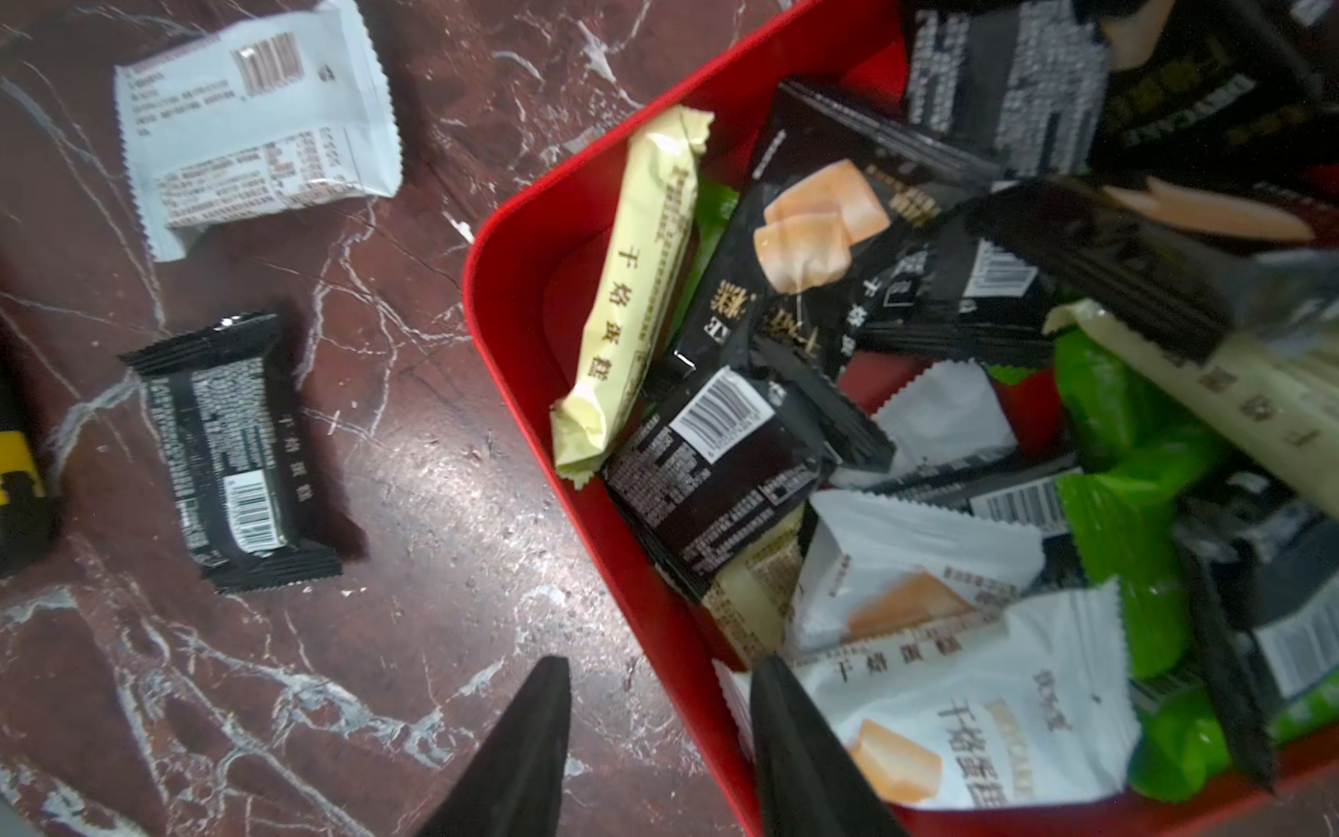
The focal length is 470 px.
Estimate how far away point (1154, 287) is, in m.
0.09
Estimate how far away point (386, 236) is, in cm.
16.0
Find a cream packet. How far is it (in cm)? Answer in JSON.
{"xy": [630, 289], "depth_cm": 10.3}
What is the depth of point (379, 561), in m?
0.17
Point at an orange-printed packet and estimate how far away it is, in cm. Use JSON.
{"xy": [965, 723], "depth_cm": 10.5}
